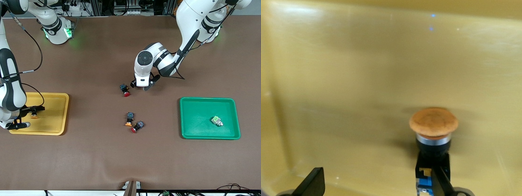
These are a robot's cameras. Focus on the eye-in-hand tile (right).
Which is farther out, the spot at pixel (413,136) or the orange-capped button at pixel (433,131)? spot at pixel (413,136)
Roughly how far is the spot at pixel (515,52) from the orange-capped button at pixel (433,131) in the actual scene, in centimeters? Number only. 8.3
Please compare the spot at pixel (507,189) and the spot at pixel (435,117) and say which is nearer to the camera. spot at pixel (435,117)
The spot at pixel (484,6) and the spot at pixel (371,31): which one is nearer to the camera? spot at pixel (484,6)
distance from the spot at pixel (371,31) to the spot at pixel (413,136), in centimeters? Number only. 10.5
